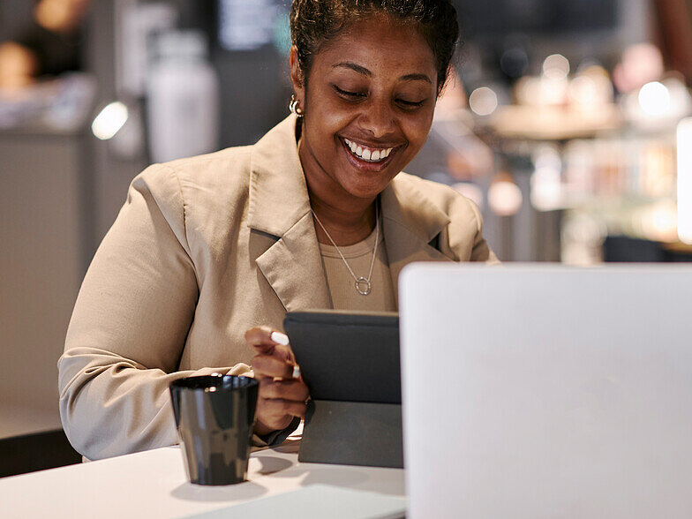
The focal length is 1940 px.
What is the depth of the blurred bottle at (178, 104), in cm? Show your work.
Edges: (177, 29), (183, 158)
Physical span: about 35.2 cm
Span in the image = sqrt((183 - 177)^2 + (158 - 29)^2) = 129 px
Distance from the camera = focal length * physical span / span in the image = 1940 * 35.2 / 129 = 529.4 cm
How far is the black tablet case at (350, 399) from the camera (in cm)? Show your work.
Edges: (344, 312), (344, 465)
Physical span: about 15.2 cm
Span in the image = 465 - 312 = 153 px
Distance from the camera = focal length * physical span / span in the image = 1940 * 15.2 / 153 = 192.7 cm
